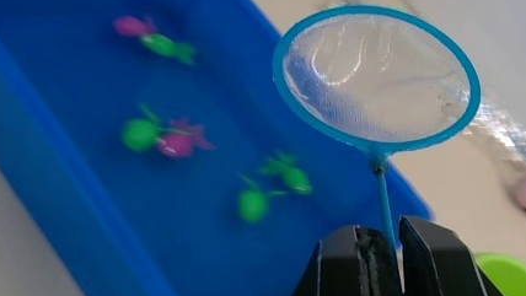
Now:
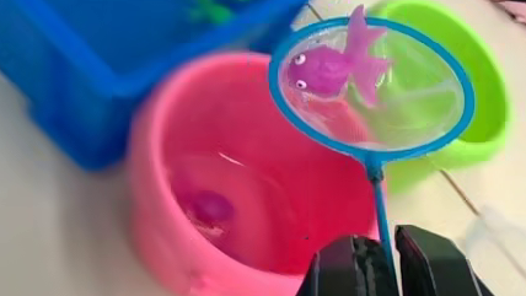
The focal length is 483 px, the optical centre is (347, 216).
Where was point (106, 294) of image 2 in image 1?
out of view
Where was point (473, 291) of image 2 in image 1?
on the gripper
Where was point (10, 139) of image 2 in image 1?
out of view
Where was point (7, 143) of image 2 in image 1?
out of view
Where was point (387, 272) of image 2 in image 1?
on the gripper
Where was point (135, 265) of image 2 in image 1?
out of view
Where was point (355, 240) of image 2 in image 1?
on the gripper
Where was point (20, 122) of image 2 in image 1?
out of view
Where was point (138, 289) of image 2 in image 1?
out of view
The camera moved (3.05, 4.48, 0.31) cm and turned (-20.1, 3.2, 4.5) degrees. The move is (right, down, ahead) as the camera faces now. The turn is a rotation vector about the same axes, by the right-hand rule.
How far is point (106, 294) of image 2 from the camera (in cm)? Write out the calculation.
Match in image 1: out of view, so can't triangulate
Estimated depth ≈ 22.8 cm
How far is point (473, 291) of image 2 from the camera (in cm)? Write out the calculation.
Match in image 1: it moves with the camera, so can't triangulate
Estimated depth ≈ 6.9 cm
